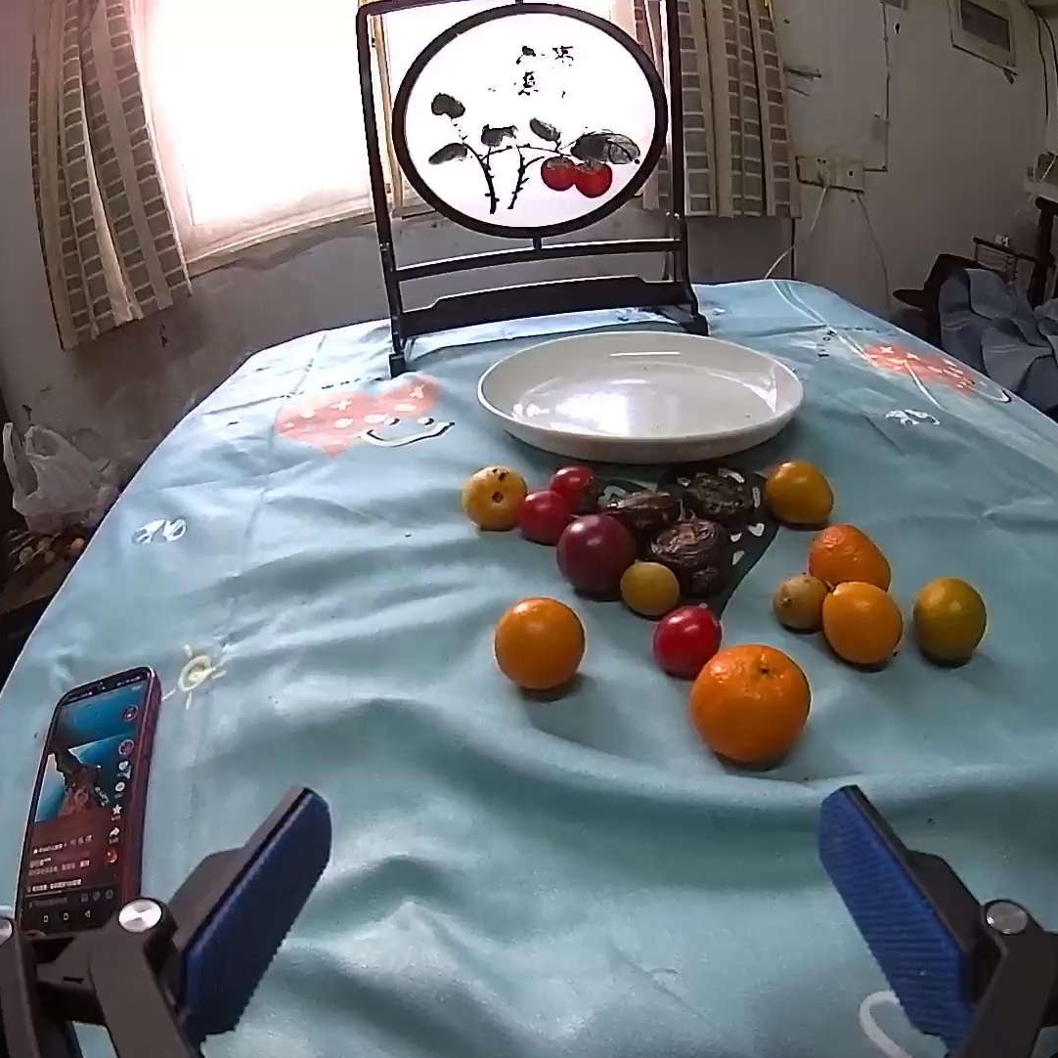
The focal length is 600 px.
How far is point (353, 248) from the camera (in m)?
1.043
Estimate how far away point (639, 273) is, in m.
1.180
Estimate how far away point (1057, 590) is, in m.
0.274
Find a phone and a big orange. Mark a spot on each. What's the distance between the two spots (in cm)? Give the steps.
Phone: at (96, 816), depth ~ 20.0 cm
Big orange: at (748, 692), depth ~ 20.7 cm
Difference across the image ~ 28.9 cm
Depth difference = 20.7 - 20.0 = 0.7 cm
Distance = sqrt(difference across the image**2 + depth difference**2) = sqrt(28.9**2 + 0.7**2) = 28.9 cm
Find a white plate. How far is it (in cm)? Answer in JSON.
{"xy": [629, 392], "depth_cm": 48.6}
